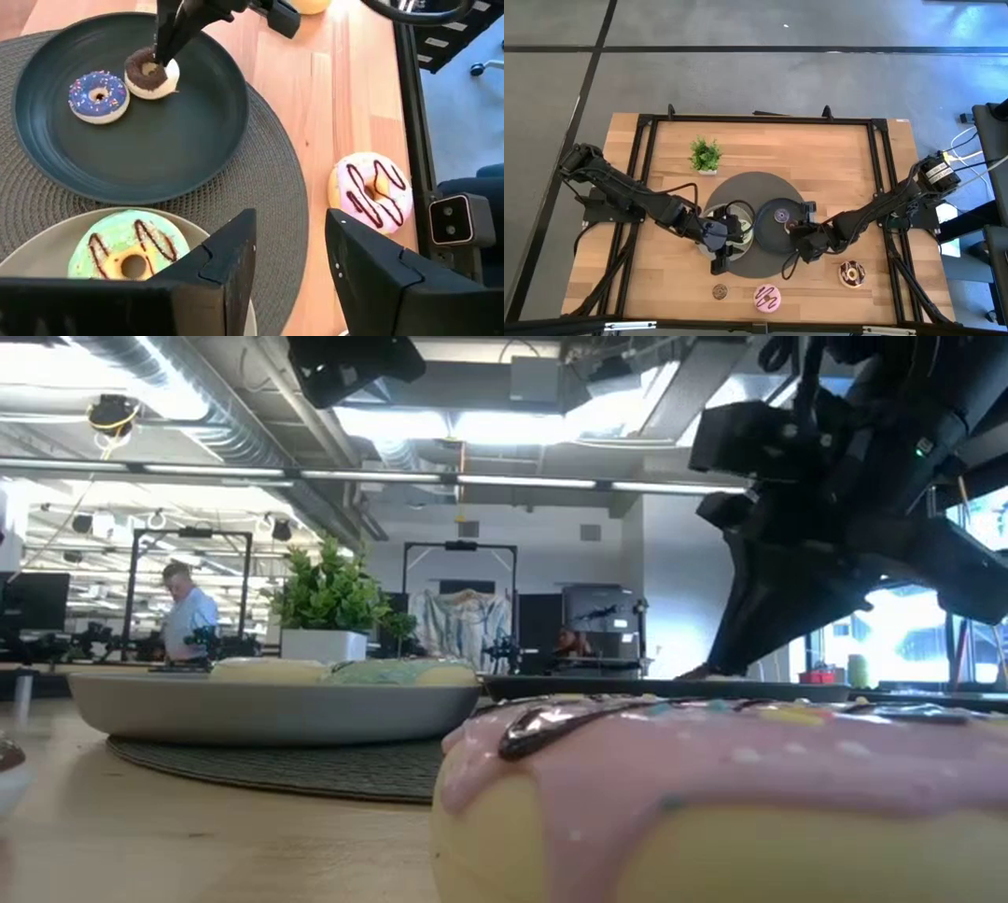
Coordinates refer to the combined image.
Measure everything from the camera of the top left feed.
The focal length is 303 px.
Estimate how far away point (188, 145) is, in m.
0.286
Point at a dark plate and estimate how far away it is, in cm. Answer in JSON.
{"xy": [171, 140], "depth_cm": 28.4}
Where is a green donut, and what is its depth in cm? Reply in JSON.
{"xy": [129, 247], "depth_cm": 21.3}
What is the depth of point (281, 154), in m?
0.309
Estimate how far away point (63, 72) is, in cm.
27.7
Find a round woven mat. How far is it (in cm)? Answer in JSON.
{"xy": [274, 215], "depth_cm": 28.3}
